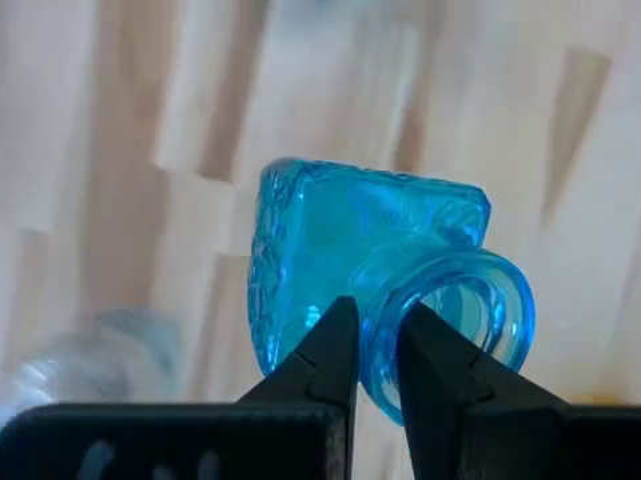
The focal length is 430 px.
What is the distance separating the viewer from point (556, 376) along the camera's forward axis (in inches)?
11.14

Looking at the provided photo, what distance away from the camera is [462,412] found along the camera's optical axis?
0.200 feet

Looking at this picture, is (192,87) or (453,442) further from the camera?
(192,87)

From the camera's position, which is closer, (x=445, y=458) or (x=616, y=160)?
(x=445, y=458)

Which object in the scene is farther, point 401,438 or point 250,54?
point 401,438

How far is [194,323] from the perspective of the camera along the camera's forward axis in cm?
25.4

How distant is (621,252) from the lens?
281 mm

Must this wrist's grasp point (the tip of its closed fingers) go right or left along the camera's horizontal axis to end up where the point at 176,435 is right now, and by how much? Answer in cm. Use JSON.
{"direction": "left", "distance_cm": 2.7}

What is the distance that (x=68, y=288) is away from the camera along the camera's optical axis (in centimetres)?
24.5

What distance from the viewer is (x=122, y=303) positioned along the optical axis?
24.8 cm

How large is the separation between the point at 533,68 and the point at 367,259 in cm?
22.0

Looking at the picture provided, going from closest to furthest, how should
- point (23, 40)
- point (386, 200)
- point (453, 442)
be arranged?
1. point (453, 442)
2. point (386, 200)
3. point (23, 40)

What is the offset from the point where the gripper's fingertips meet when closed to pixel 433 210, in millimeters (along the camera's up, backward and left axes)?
(29, -14, -17)

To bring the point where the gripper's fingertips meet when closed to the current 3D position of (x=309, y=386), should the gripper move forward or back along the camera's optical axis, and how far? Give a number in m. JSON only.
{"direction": "back", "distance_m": 0.047}

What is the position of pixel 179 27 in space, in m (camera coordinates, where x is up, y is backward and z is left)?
(0.117, -0.240, 0.077)

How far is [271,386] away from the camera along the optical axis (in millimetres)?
63

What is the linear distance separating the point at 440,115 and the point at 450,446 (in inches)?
9.00

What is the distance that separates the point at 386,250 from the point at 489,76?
19.7 cm

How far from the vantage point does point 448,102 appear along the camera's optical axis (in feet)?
0.854

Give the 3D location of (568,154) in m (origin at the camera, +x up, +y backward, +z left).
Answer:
(0.056, -0.271, -0.160)

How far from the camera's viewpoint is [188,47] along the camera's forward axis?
9.51 inches

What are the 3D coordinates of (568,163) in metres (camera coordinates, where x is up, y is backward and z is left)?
(0.050, -0.272, -0.160)

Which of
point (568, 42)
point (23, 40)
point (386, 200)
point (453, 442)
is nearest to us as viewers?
point (453, 442)

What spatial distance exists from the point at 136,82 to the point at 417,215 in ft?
0.627

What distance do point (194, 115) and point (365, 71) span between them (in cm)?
10.1

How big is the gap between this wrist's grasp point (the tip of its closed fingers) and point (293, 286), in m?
0.026

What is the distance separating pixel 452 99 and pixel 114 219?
0.209 metres
